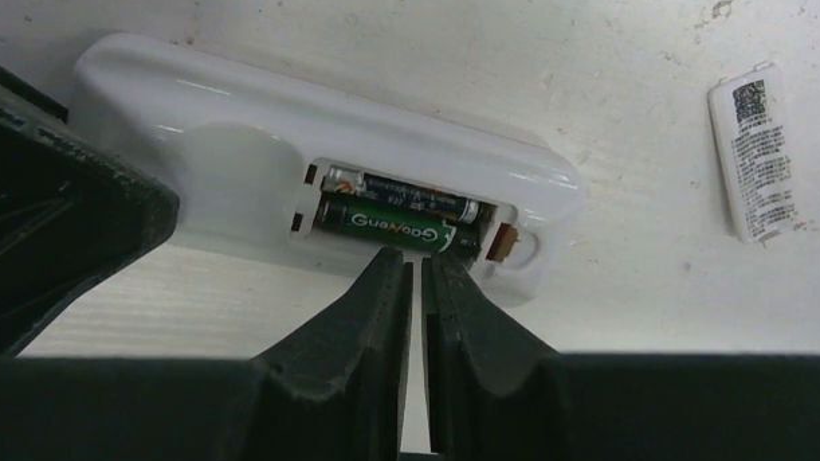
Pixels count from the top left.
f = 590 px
Would the gripper have to move left or right to meet the printed label @ (760, 156)?
[A] left
[B] right
[B]
What's the straight-line gap from fingertip to the white remote control @ (224, 151)?
[A] 5 cm
[B] 3 cm
[A]
The printed label @ (760, 156) — how far ahead of the fingertips along the approach axis in centimeters? Round it.
5 cm
